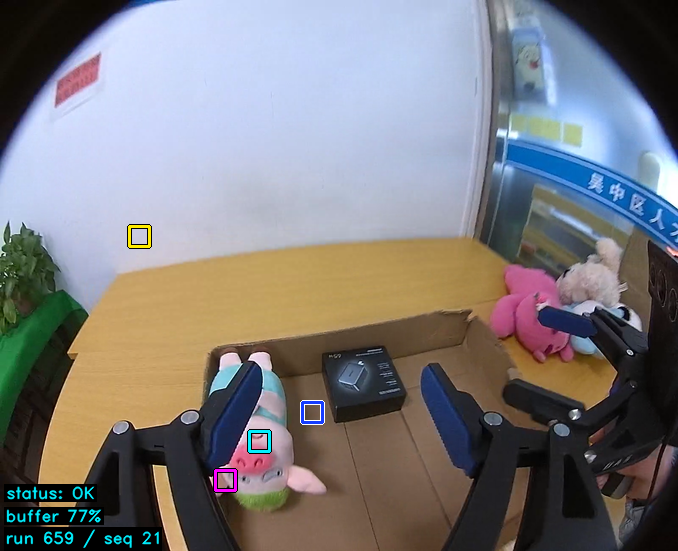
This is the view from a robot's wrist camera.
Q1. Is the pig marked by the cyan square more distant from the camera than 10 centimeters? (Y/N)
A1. Y

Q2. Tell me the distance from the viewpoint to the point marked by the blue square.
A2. 33.7 centimeters

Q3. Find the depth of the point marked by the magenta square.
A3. 20.2 centimeters

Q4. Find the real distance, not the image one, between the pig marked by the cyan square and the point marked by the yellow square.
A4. 76.9 centimeters

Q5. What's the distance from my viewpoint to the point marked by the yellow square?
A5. 63.4 centimeters

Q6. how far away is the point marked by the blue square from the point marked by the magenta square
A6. 16.0 centimeters

